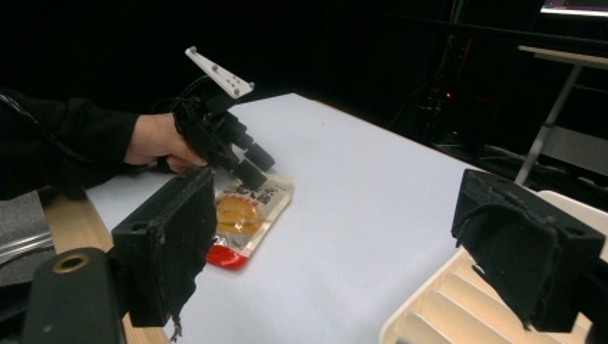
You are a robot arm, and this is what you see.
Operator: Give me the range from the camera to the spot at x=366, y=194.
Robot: It's roughly 42.9 centimeters from the lens.
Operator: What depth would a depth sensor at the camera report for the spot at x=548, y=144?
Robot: Depth: 149.1 centimeters.
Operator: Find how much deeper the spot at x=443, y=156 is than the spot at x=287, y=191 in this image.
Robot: Roughly 14.4 centimeters farther from the camera.
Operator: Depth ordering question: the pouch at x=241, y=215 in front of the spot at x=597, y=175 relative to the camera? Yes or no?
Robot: yes
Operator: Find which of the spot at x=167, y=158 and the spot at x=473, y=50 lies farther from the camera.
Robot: Probably the spot at x=473, y=50.
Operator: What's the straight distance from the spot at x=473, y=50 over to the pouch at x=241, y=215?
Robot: I get 197.9 centimeters.
